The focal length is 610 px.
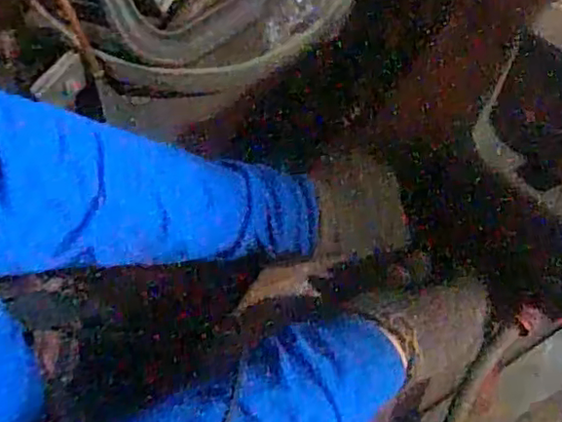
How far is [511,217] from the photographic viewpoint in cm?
40.8

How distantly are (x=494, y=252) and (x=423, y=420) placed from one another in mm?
151

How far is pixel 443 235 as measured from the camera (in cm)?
43.3

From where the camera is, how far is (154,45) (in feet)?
2.269

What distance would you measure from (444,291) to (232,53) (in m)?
0.402

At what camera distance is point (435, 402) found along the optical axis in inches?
18.96

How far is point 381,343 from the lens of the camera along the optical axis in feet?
1.387

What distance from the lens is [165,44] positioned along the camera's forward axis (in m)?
0.692

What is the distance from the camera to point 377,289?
17.19 inches

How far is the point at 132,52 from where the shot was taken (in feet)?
2.264

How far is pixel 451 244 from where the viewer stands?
43.3 cm

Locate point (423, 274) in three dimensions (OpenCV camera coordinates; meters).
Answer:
(0.105, 0.045, 0.438)

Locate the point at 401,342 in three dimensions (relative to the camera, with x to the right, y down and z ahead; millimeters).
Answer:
(86, 90, 424)

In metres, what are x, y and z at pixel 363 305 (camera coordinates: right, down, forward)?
(0.060, 0.065, 0.433)
